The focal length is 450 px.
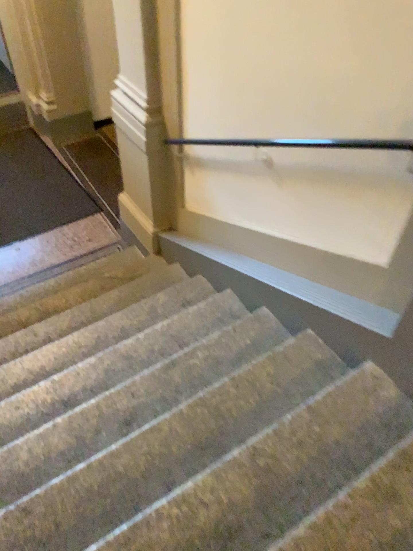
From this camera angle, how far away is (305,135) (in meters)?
1.96

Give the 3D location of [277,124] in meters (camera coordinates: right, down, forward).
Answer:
(0.33, -0.67, 2.08)

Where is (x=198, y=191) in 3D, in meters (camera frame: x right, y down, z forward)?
(-0.05, -0.53, 3.06)

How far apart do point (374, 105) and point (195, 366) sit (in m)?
1.40

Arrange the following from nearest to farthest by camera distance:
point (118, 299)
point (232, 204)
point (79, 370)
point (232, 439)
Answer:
point (232, 439) → point (79, 370) → point (232, 204) → point (118, 299)

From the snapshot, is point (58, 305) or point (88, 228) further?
point (88, 228)

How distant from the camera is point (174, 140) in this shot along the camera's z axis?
9.90 ft

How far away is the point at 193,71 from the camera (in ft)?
8.30

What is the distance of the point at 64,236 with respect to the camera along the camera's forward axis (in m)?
4.24

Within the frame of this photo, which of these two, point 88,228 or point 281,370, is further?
point 88,228

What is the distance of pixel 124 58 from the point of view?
2955 mm

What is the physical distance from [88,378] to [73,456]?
1.66 feet

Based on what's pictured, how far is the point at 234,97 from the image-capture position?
229cm

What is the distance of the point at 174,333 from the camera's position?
2.58 metres

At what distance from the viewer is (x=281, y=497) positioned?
60.0 inches

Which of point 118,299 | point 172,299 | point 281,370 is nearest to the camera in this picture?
point 281,370

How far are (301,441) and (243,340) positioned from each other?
2.55ft

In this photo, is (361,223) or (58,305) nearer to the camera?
(361,223)

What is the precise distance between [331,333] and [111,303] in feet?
5.28

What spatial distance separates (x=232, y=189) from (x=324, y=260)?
0.79m

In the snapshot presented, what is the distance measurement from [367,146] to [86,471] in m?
1.65

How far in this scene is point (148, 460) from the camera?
177 centimetres

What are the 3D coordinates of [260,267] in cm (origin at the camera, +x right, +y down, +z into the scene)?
(31, -2, 256)
